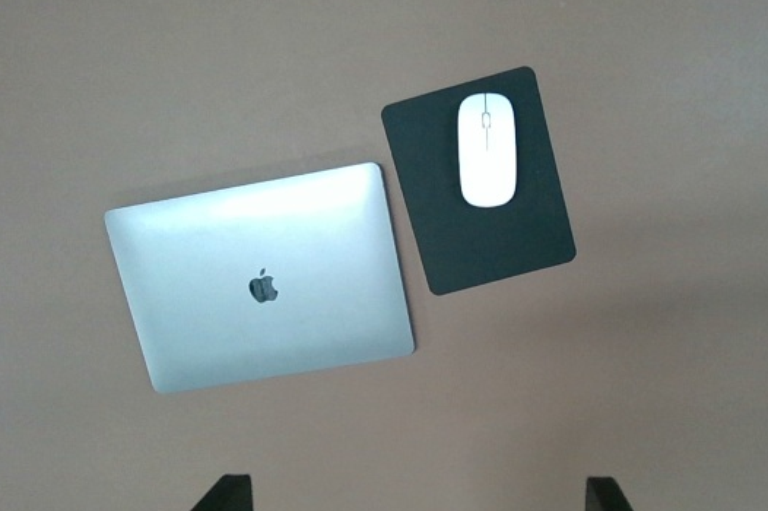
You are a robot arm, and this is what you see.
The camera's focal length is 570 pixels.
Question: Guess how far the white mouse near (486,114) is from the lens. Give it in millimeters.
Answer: 564 mm from the camera.

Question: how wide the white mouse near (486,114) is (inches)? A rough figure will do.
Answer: Approximately 2 in.

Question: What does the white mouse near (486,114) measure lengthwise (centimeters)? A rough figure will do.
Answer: close to 11 cm

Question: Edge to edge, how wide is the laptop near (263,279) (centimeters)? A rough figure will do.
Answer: The laptop near (263,279): about 21 cm.

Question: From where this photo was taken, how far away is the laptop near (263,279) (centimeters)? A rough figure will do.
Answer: Roughly 62 cm from the viewpoint.

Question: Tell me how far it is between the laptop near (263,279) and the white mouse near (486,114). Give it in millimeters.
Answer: Close to 296 mm.

